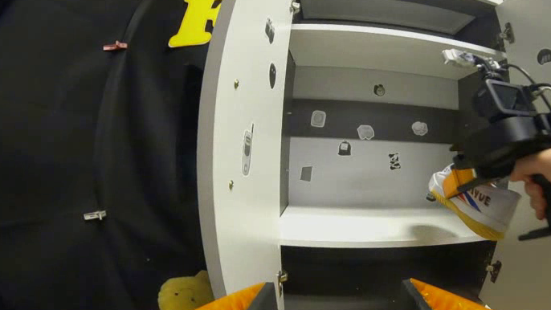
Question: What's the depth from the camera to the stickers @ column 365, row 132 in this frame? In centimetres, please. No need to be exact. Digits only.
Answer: 66

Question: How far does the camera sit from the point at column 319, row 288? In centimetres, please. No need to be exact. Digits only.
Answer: 52

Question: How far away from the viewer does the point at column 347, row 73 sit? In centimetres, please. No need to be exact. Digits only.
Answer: 67

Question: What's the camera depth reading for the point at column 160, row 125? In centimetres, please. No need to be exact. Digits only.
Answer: 86

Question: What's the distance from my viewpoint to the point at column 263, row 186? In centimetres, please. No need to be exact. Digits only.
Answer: 33

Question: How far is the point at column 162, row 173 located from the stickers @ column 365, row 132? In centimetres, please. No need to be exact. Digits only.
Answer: 70

